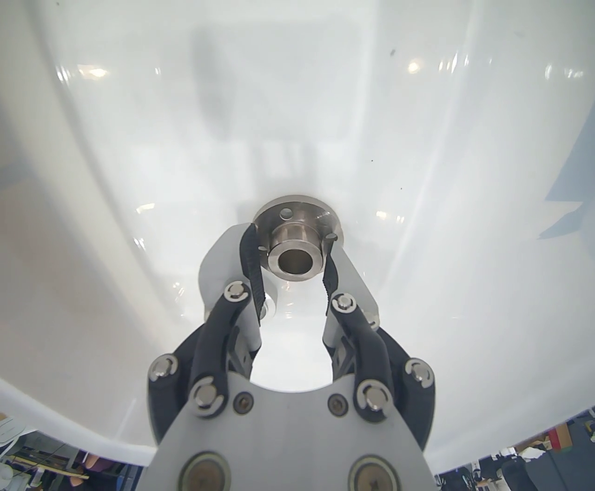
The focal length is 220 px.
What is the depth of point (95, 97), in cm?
9.2
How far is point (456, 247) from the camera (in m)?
0.140
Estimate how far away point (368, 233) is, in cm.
13.6
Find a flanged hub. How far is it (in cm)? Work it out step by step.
Location: (298, 246)
Opposite edges: (272, 273), (314, 198)
Apparent size = √((314 − 272)² + (273 − 198)²) = 86 px
Physical size ≈ 4.8 cm
Distance = focal length × physical size ÷ apparent size = 220 × 4.8 ÷ 86 = 12.3 cm
